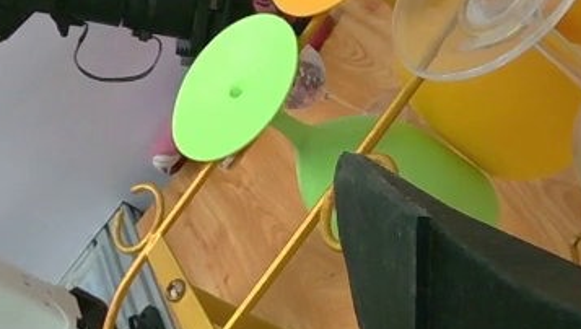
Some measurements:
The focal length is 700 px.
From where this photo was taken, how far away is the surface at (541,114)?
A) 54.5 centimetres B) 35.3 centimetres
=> B
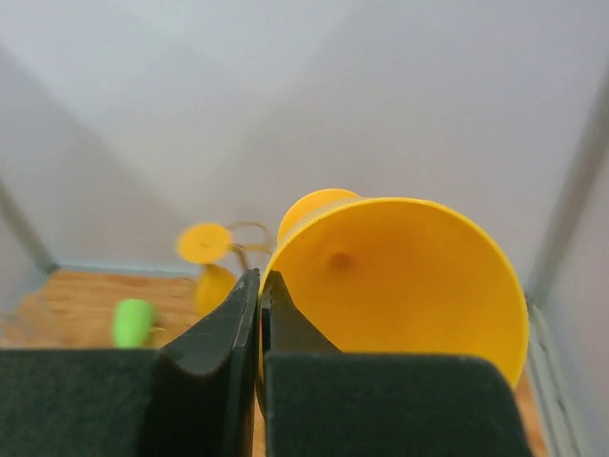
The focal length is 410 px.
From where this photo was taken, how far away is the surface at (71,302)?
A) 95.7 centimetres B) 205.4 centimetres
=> A
